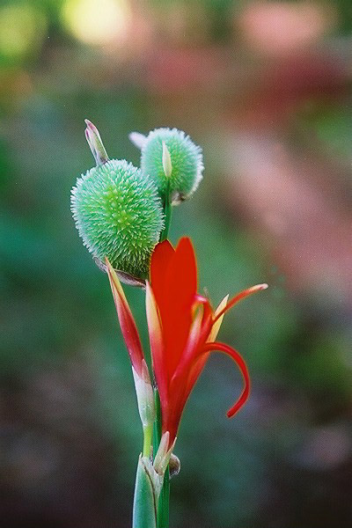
the green seed pod seen at x=118, y=215 - width (m): 0.020
the red petal seen at x=178, y=301 est. width (m): 0.007
depth to the green seed pod seen at x=118, y=215 (m): 0.265
